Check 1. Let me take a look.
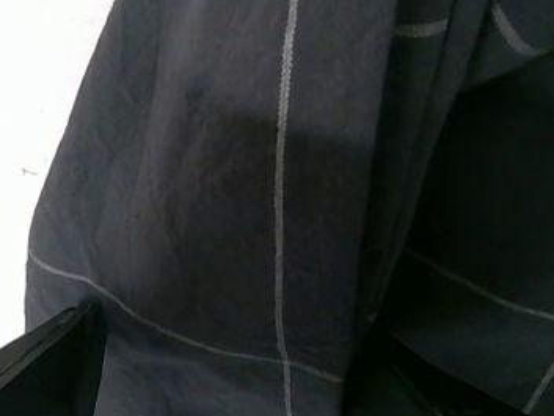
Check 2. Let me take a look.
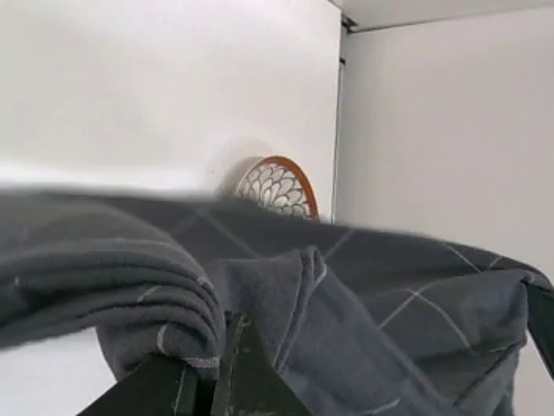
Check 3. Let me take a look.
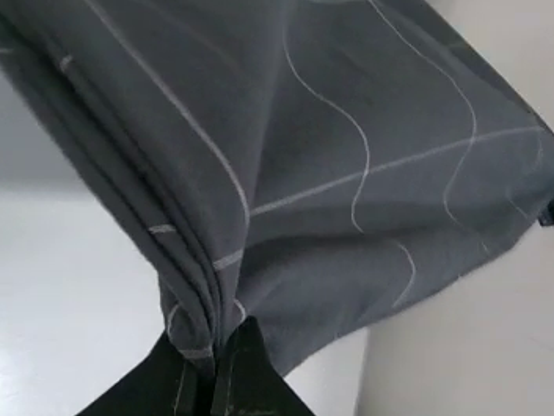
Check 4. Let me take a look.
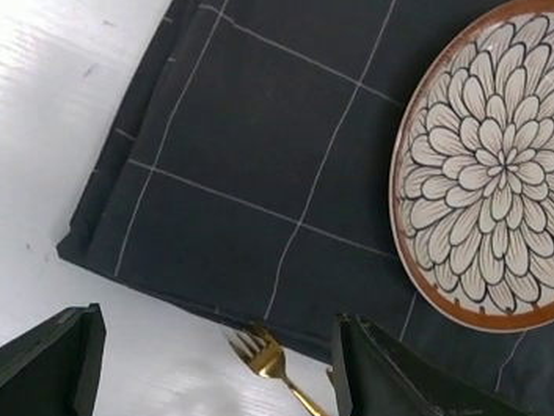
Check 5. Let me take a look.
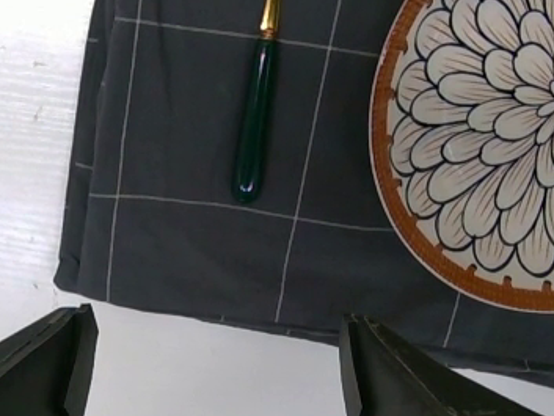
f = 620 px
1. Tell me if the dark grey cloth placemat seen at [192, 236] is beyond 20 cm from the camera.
Yes
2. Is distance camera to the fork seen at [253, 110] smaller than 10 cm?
No
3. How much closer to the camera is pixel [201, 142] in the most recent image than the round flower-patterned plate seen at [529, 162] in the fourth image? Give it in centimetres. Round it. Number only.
10
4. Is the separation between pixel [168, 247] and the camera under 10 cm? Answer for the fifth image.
No
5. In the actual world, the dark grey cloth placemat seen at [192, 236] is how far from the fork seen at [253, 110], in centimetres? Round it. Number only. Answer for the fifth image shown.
8
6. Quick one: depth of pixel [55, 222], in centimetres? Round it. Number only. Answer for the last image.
33
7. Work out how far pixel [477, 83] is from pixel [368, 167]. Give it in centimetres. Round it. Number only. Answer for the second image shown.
20
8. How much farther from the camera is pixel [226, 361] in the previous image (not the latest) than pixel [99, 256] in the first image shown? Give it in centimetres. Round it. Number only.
24
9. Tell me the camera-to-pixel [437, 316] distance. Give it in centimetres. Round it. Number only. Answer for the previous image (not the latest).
42
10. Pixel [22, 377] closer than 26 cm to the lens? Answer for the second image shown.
No
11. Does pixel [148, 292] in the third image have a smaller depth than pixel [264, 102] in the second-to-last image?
No
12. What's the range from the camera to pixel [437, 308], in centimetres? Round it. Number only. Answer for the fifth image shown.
35
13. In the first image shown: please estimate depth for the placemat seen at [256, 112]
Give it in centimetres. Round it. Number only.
10
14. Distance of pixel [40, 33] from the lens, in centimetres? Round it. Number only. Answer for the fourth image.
31
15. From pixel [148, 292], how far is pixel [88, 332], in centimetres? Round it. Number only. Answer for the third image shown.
7
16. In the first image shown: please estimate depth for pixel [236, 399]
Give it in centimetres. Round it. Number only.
13
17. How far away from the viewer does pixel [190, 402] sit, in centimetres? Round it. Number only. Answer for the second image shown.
9
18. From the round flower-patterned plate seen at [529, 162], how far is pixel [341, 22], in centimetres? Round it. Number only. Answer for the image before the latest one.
16
